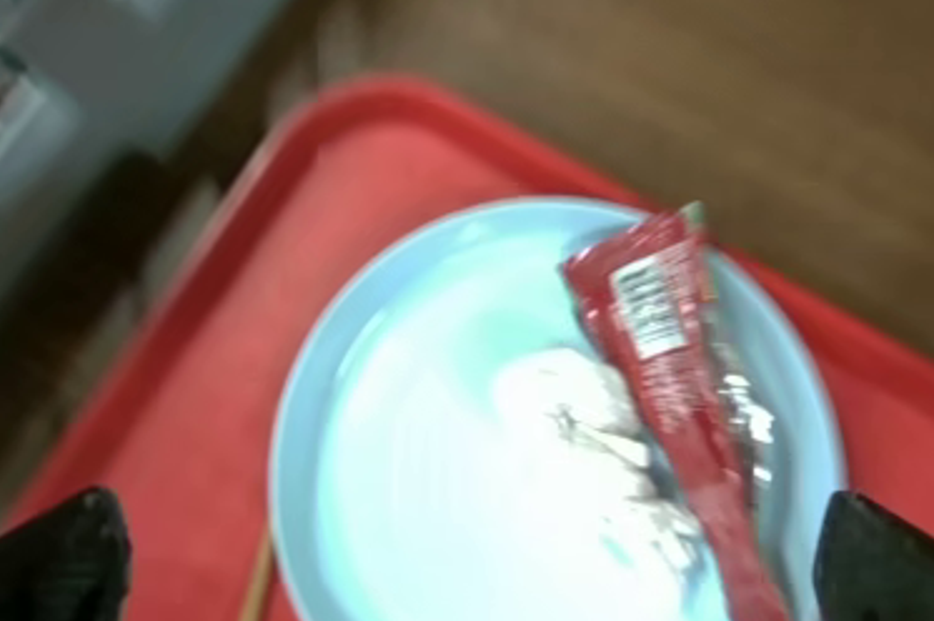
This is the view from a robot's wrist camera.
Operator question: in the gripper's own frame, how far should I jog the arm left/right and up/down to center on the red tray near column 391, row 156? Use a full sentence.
To center the red tray near column 391, row 156 on the tool axis, the gripper moves 33 mm to the left and 35 mm down.
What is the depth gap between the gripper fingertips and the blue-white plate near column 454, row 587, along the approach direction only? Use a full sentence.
Along where the gripper points, the separation between its tips and the blue-white plate near column 454, row 587 is 129 mm.
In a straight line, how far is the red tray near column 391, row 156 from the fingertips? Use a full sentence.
The red tray near column 391, row 156 lies roughly 237 mm from the fingertips.
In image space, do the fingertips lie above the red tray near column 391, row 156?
No.
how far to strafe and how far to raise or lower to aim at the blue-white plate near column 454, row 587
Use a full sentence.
Centering the claw on the blue-white plate near column 454, row 587 means moving it 6 mm to the left and 154 mm down.
